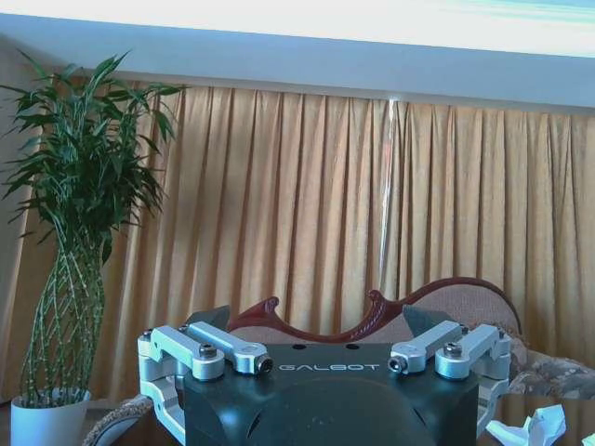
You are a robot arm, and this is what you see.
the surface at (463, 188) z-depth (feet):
8.8
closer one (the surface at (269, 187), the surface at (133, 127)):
surface at (133, 127)
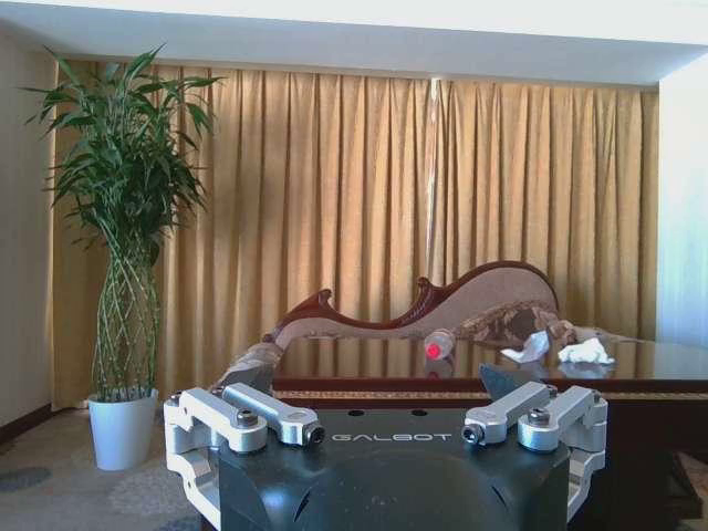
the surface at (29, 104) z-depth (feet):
8.5
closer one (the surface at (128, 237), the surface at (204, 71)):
surface at (128, 237)
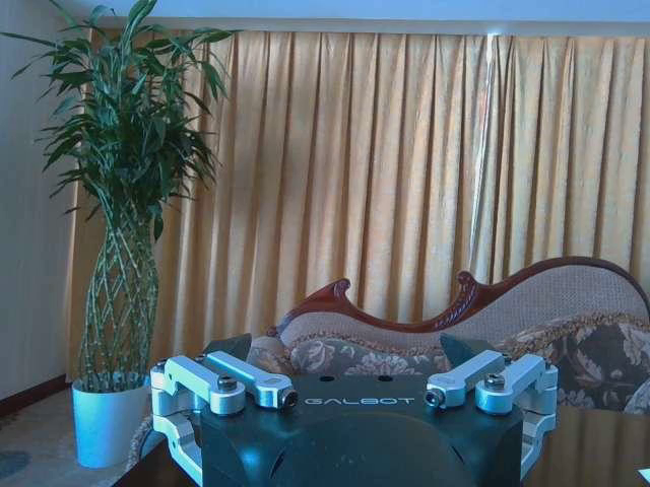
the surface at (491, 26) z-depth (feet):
7.4
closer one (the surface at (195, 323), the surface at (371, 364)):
surface at (371, 364)
